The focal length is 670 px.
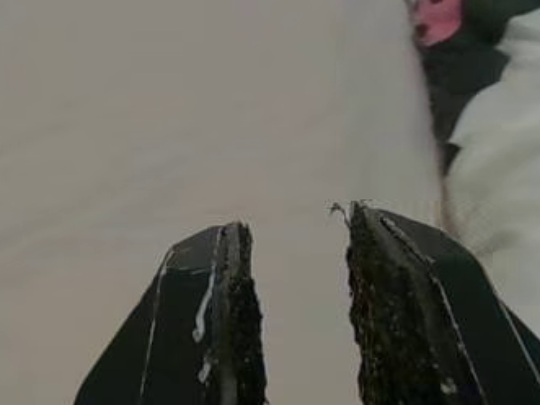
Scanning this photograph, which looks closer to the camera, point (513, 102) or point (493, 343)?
point (493, 343)

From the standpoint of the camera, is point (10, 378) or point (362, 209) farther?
point (10, 378)

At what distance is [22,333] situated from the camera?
0.30 m

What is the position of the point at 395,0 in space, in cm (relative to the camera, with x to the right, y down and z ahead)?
(8.7, -14.1, 46.5)

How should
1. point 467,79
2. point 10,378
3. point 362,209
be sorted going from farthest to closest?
point 467,79 > point 10,378 > point 362,209

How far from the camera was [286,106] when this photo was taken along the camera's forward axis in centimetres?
39.8

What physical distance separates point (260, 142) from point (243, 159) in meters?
0.01

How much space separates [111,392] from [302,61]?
1.243 feet

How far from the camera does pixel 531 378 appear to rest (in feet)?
0.22

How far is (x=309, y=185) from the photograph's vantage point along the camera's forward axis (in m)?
0.35

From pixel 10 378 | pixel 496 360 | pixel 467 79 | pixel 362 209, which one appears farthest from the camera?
pixel 467 79

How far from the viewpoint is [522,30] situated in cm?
34.9

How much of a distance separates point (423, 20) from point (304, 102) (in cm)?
9.0

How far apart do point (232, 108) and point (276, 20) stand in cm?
9.9

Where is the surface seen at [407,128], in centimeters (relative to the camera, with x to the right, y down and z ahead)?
(7.6, -4.1, 37.5)

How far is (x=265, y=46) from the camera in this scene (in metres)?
0.44

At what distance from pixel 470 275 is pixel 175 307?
0.110 ft

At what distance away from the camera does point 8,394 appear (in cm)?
27.9

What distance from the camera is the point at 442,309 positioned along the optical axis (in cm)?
7.3

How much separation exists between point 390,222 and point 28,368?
0.783ft

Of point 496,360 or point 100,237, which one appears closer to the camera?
point 496,360

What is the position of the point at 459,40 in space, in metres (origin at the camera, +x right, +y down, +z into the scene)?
(0.106, -0.092, 0.379)

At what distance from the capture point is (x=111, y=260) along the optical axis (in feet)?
1.07
